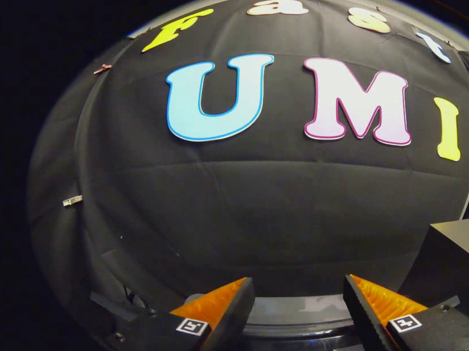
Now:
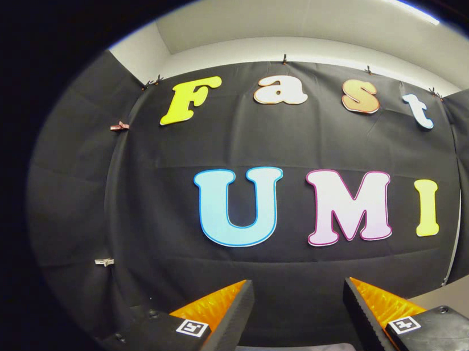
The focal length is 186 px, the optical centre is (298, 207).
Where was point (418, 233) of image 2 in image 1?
[440, 152]
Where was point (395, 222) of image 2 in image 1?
[414, 131]
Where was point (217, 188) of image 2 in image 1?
[191, 80]
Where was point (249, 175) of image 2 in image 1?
[231, 62]
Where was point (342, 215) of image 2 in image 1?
[351, 106]
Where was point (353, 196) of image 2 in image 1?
[365, 89]
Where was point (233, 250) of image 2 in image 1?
[204, 146]
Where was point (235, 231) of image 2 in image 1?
[208, 120]
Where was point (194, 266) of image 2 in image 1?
[157, 178]
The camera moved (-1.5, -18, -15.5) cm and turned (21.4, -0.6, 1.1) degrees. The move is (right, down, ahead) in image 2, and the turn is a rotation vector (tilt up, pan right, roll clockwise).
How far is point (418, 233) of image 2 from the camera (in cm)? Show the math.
Match in image 1: (440, 152)
Lens distortion: too large to triangulate
Depth by eye ≈ 74.0 cm
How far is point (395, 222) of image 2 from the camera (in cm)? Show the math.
Match in image 1: (414, 131)
Lens distortion: too large to triangulate
Depth by eye ≈ 72.3 cm
